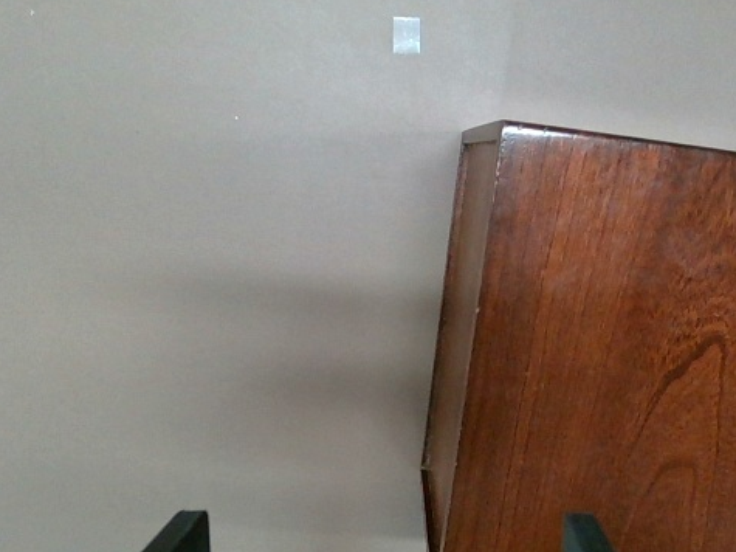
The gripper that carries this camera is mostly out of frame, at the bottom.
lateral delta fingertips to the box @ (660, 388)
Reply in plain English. 163 millimeters right.
